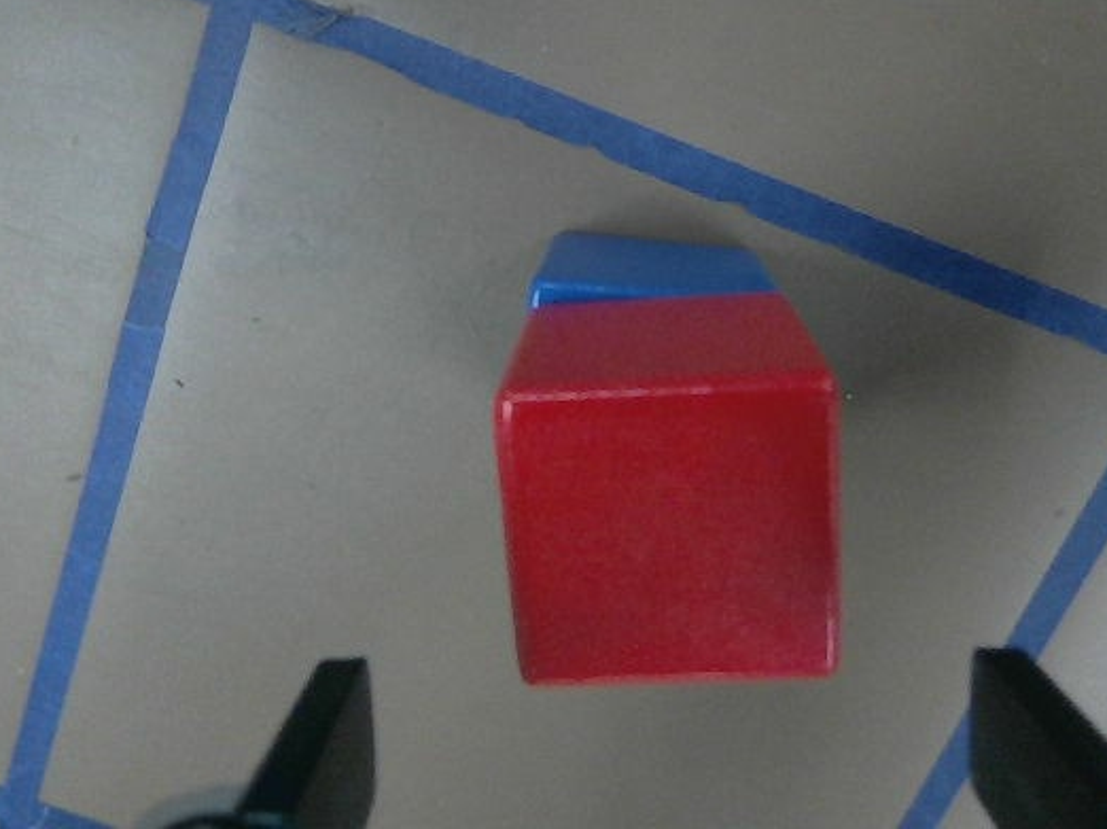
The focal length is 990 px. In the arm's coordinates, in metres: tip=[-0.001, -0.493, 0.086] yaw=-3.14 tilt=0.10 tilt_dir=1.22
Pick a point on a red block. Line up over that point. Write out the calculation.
Red block: pixel (664, 427)
Spot straight below the gripper: (651, 477)
Offset right in the picture ≈ 0.000 m
Offset up in the picture ≈ 0.045 m
Picture right, in the arm's axes = (cos(yaw), sin(yaw)) = (cos(-3.14), sin(-3.14)) = (-1.000, -0.002)
Picture up, in the arm's axes = (-sin(yaw), cos(yaw)) = (0.002, -1.000)
Move = offset right × picture right + offset up × picture up = 0.000 × (-1.000, -0.002) + 0.045 × (0.002, -1.000) = (0.000, -0.045) m
Target = tip + move = (-0.001, -0.493) + (0.000, -0.045) = (-0.001, -0.538) m
Length of the move = √(0.000² + (-0.045)²) = 0.045 m
Lined up to begin with (within 0.02 m)? 0.045 ≥ 0.02, so no
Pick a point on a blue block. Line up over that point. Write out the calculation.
Blue block: pixel (590, 268)
Spot straight below the gripper: (651, 477)
Offset right in the picture ≈ -0.013 m
Offset up in the picture ≈ 0.059 m
Picture right, in the arm's axes = (cos(yaw), sin(yaw)) = (cos(-3.14), sin(-3.14)) = (-1.000, -0.002)
Picture up, in the arm's axes = (-sin(yaw), cos(yaw)) = (0.002, -1.000)
Move = offset right × picture right + offset up × picture up = -0.013 × (-1.000, -0.002) + 0.059 × (0.002, -1.000) = (0.013, -0.059) m
Target = tip + move = (-0.001, -0.493) + (0.013, -0.059) = (0.012, -0.552) m
Length of the move = √(0.013² + (-0.059)²) = 0.060 m
Lined up to begin with (within 0.02 m)? 0.060 ≥ 0.02, so no
